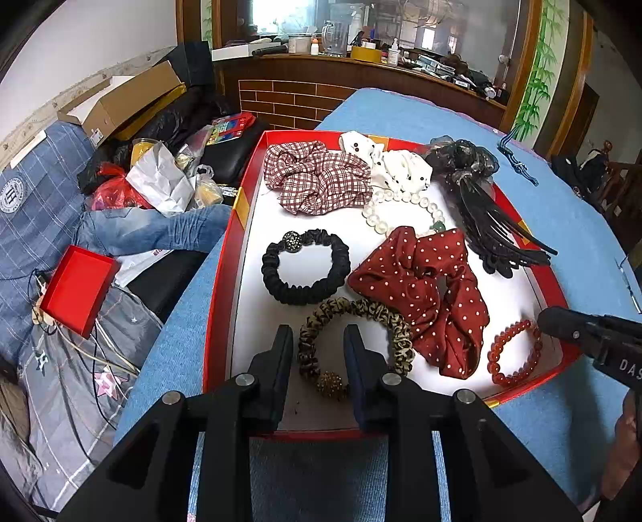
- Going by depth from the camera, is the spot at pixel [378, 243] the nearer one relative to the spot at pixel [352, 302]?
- Nope
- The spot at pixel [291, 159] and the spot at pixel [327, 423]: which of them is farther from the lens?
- The spot at pixel [291, 159]
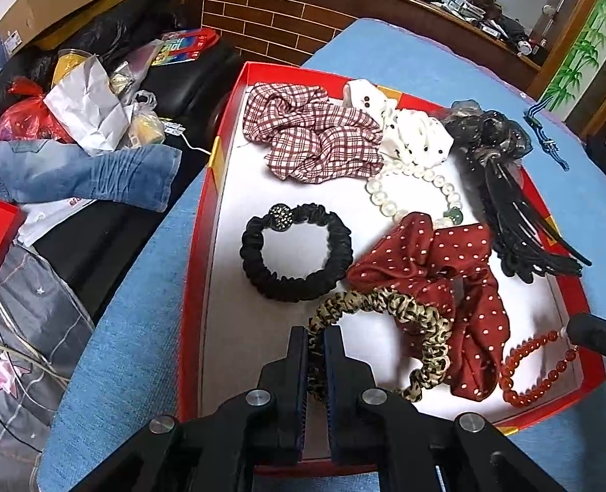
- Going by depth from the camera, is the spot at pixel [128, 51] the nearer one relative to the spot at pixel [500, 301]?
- Nope
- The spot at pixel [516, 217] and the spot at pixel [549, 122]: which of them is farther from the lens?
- The spot at pixel [549, 122]
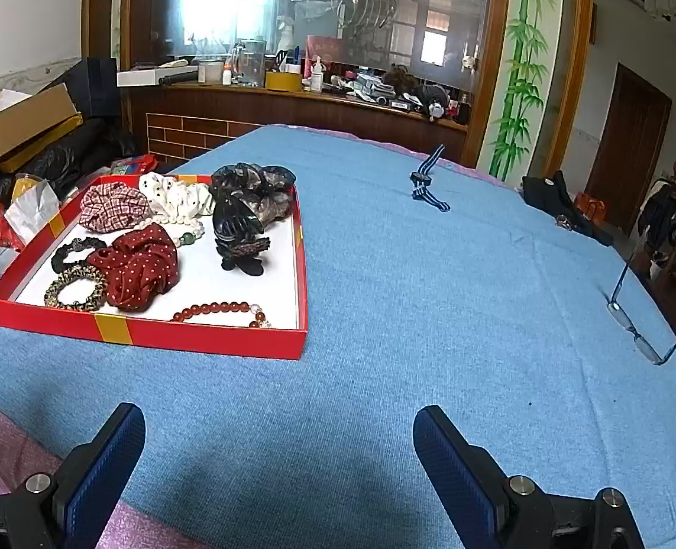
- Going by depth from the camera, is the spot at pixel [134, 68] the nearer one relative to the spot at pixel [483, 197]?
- Nope
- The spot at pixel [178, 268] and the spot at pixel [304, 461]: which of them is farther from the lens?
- The spot at pixel [178, 268]
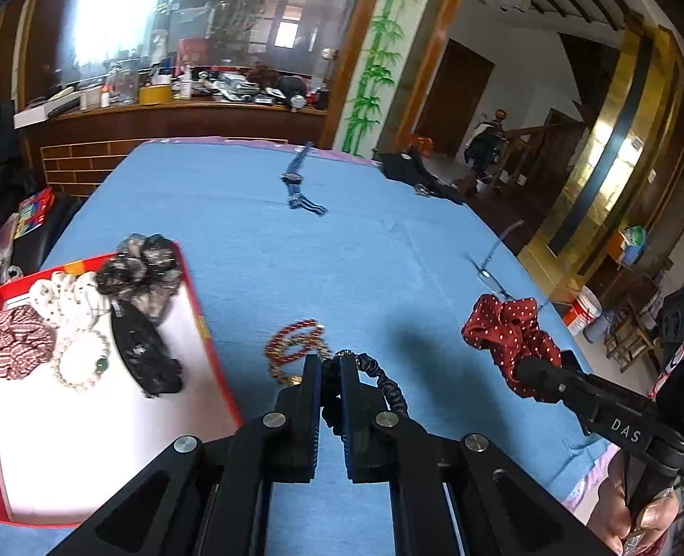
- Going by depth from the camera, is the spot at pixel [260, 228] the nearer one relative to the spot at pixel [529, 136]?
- Yep
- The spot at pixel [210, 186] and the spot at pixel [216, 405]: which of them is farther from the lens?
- The spot at pixel [210, 186]
